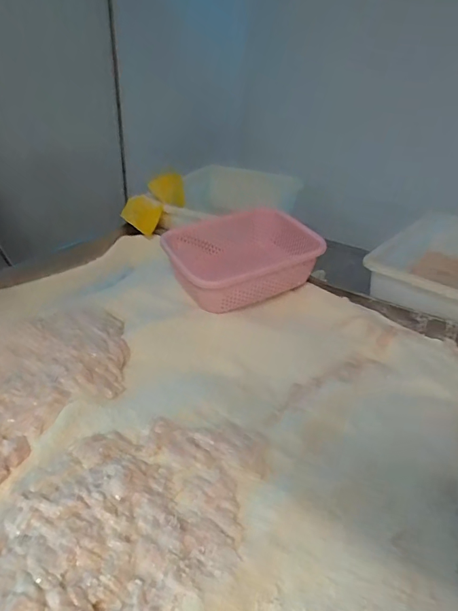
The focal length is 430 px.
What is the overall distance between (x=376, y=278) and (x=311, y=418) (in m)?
0.388

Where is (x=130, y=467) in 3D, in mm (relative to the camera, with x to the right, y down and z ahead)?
(-127, 208, 551)

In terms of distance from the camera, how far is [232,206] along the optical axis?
180.9 centimetres

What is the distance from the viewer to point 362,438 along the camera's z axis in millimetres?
666

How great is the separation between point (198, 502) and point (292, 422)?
217 millimetres

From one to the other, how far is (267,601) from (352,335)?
0.556m

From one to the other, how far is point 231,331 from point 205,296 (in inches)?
3.54

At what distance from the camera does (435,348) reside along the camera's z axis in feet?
2.884

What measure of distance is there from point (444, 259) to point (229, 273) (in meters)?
0.600

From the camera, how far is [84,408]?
0.643 m

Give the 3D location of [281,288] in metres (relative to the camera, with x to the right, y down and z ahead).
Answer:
(0.116, -0.038, 0.946)

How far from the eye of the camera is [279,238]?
3.461 feet

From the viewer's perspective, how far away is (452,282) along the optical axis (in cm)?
119.3

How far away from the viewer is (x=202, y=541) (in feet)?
1.610

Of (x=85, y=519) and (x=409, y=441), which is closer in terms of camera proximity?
(x=85, y=519)

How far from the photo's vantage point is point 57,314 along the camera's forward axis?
3.002 feet

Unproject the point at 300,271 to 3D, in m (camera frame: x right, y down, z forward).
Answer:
(0.154, -0.075, 0.933)

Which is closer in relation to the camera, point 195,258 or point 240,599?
point 240,599

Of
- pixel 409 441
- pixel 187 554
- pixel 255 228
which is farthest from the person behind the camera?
pixel 255 228

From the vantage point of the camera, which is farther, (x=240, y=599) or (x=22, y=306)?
(x=22, y=306)

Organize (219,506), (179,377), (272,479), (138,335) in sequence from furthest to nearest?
(138,335) > (179,377) > (272,479) > (219,506)

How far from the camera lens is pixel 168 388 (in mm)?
741

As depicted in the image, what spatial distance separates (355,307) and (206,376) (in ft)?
1.252
